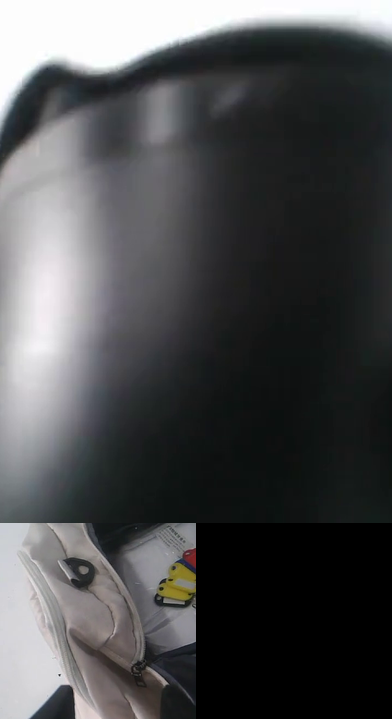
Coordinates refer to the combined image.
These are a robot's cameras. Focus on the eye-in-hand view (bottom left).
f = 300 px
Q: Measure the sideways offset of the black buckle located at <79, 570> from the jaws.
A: 3.7 centimeters to the left.
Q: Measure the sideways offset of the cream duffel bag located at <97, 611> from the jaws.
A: 1.7 centimeters to the left.
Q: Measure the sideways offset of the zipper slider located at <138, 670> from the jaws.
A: 2.1 centimeters to the right.
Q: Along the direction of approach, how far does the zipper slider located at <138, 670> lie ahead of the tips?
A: Approximately 14.8 centimeters.
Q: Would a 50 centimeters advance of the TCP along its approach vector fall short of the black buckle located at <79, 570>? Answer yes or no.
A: no
